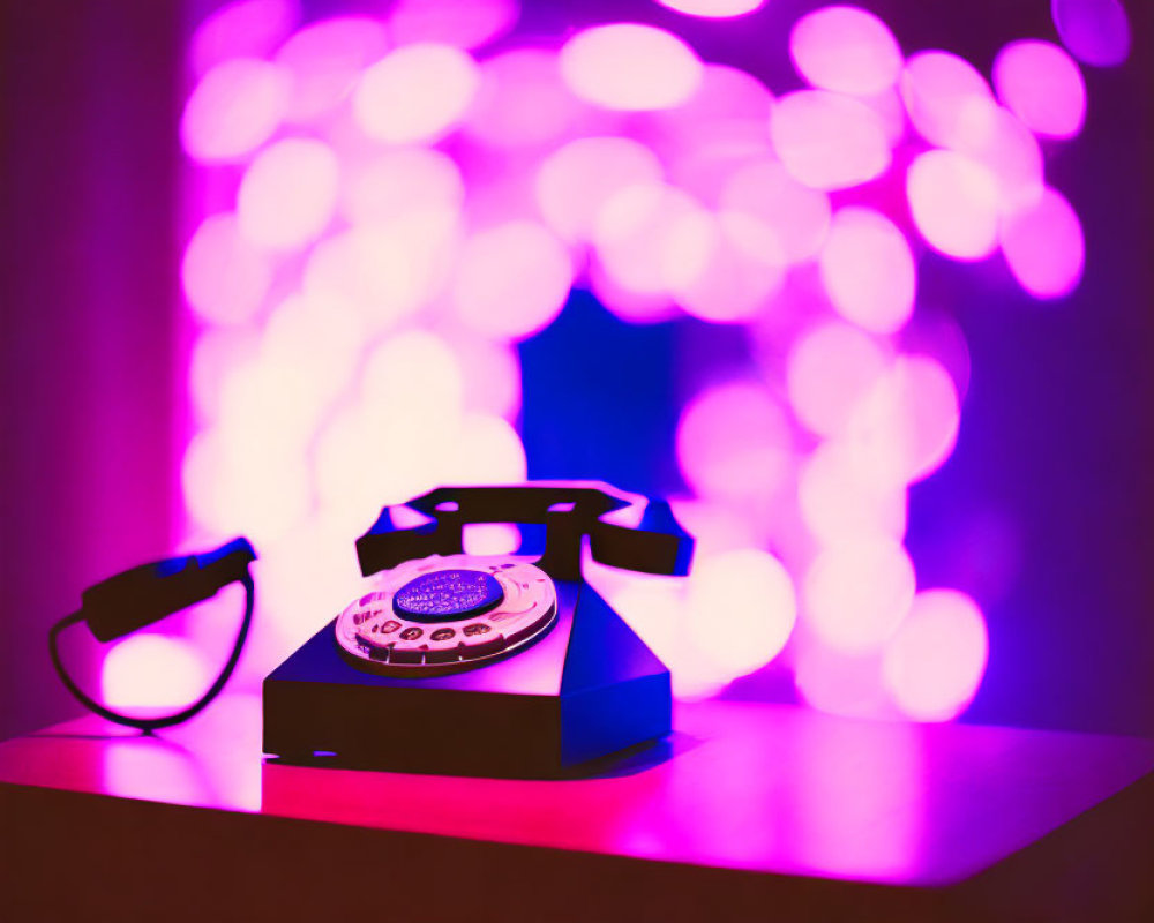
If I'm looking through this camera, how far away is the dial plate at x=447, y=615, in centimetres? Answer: About 82 cm
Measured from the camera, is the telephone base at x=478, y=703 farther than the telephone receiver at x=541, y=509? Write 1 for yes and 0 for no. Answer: 0
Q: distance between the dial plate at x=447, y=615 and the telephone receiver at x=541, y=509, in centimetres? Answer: About 12 cm
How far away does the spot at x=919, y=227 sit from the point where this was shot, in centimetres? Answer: About 94 cm
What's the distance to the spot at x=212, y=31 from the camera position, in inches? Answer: About 44 in
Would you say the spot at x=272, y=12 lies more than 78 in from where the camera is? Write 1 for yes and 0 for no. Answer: 0
